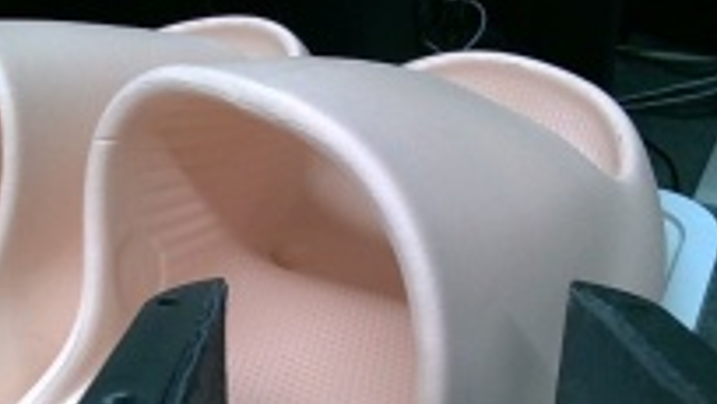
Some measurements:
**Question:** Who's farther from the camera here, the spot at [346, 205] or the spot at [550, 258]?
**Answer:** The spot at [346, 205]

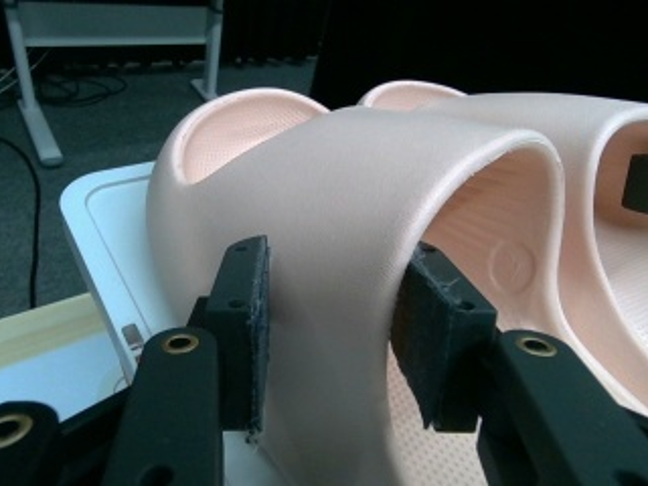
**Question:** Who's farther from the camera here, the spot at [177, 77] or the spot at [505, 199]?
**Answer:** The spot at [177, 77]

